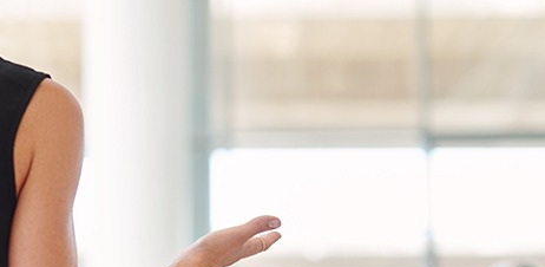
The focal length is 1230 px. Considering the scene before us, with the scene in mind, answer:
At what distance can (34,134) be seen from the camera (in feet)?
3.66

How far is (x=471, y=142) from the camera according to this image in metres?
8.00

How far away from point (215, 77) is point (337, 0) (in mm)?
960

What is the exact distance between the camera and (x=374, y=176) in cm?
799

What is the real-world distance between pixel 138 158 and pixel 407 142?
1772 millimetres

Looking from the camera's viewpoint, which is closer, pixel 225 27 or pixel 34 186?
pixel 34 186

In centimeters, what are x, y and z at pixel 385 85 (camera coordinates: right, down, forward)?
(74, -31, 818)

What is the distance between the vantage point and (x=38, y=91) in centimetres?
113

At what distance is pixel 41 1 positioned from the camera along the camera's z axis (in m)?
8.49

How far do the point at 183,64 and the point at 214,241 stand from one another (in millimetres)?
6598

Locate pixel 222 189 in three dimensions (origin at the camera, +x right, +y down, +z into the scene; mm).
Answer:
(-330, 369, 8084)

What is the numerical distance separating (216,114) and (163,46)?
0.78 meters

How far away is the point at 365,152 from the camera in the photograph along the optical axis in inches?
316

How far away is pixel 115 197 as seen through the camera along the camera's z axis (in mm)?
7472

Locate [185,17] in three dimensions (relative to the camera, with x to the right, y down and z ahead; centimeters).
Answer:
(-55, -74, 783)

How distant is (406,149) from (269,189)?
921 millimetres

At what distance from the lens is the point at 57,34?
8475mm

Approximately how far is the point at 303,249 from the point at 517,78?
5.85ft

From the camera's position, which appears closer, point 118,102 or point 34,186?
point 34,186

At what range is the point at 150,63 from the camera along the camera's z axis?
760cm
